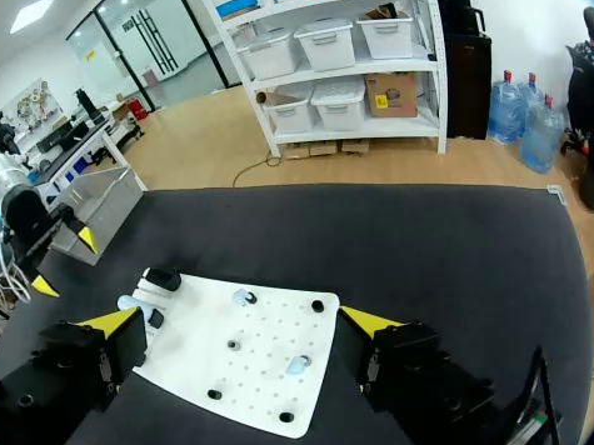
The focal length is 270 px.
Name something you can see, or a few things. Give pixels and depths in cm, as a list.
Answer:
- board (203, 365): 25.1 cm

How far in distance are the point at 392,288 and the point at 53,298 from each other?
657 mm

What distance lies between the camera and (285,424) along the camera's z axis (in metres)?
0.196

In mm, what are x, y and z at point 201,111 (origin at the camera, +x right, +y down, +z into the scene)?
(-1173, -1433, 3023)

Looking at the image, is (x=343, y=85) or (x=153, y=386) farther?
(x=343, y=85)

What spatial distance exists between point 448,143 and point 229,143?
1.777 m

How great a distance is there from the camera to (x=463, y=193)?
1.075 ft

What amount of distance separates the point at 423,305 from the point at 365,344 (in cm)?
21.1

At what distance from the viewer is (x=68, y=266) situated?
17.41 inches

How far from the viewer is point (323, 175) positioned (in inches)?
63.36

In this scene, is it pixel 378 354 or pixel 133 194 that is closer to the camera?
pixel 378 354

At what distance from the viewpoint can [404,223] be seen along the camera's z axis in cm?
32.5

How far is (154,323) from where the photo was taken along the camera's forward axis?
275mm

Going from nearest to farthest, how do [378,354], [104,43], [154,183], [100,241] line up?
[378,354]
[100,241]
[154,183]
[104,43]

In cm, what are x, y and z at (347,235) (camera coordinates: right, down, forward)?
(6.4, 1.7, 33.6)

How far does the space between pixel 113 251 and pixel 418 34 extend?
1969mm

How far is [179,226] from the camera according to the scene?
1.416ft

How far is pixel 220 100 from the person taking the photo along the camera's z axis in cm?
308.4
